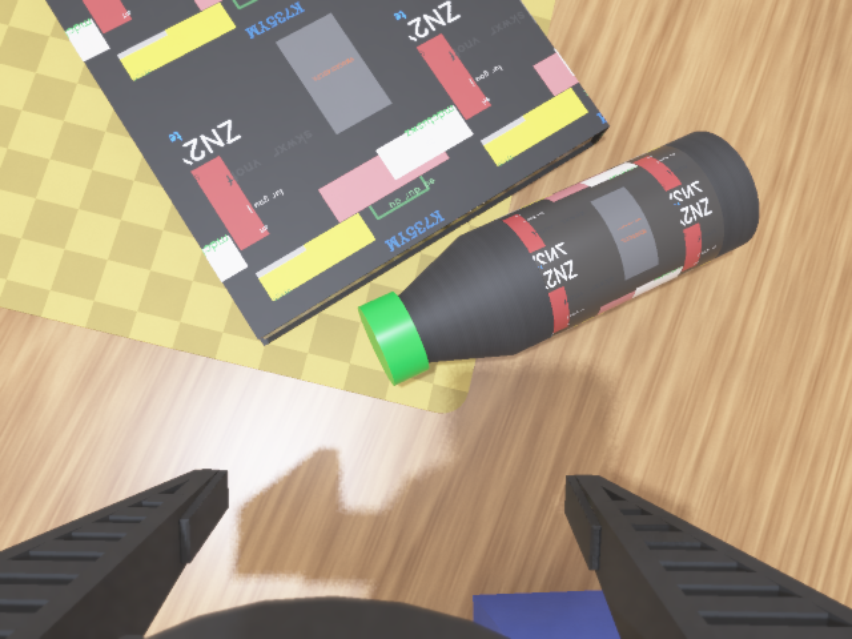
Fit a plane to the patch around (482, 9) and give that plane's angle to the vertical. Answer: About 90 degrees.
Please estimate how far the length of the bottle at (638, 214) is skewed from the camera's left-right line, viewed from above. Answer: About 26 degrees.
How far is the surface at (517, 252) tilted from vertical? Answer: About 75 degrees.
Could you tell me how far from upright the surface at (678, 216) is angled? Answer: About 76 degrees.
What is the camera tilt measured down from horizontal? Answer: About 78 degrees.
